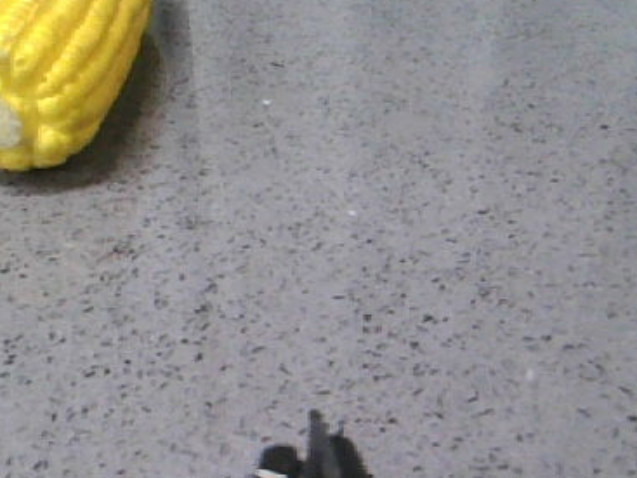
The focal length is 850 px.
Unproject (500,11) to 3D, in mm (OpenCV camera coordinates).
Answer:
(82, -102, 394)

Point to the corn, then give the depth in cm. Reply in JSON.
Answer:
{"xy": [61, 42], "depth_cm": 25.5}

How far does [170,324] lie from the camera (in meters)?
0.211

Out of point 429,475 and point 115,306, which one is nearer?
point 429,475

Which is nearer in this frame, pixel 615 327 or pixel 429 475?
pixel 429 475

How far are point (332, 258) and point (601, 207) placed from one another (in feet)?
0.276

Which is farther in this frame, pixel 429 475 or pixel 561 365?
pixel 561 365

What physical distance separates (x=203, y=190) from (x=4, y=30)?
0.072 metres

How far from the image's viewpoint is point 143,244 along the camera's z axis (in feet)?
0.786

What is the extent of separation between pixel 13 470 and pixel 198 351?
0.163 feet

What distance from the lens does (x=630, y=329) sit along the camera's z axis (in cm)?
21.0

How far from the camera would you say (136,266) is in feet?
0.757

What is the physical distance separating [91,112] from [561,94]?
0.170 m

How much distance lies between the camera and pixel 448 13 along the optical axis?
0.392 m

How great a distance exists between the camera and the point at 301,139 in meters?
0.292

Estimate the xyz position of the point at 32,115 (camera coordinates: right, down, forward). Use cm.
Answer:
(-8.3, -3.6, 24.8)

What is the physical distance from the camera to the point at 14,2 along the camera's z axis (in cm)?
26.2

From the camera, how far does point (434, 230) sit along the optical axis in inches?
9.67
